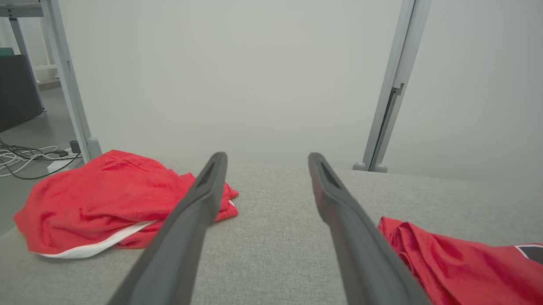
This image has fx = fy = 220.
1. Is the spot at pixel <246, 239> or is the spot at pixel <252, 50> the farther one from the camera?
spot at pixel <252, 50>
2. Determine the distance from the spot at pixel <420, 154> to the spot at pixel <466, 192>. Measure in centimeters. Digits only.
34.5
3. Distance from camera to the spot at pixel <490, 179>: does it exceed 170 centimeters? Write 1 for yes and 0 for no.
0
4. Compute the norm of the vector from the spot at pixel <246, 239> to the spot at pixel <490, 179>. Measure in centimeters. Digits only.
88.0
5. which is deeper the spot at pixel <466, 192> or the spot at pixel <420, 154>
spot at pixel <420, 154>
6. How far does the camera sit from the spot at pixel <389, 208>? Measure in centimeters. Digits only.
31.0
7. The spot at pixel <277, 204> — depth? Measure in centimeters. Digits only.
30.7
8. Length of the straight line joining the spot at pixel <252, 50> and the spot at pixel <389, 208>? Measure in centimeters. Digits only.
51.9
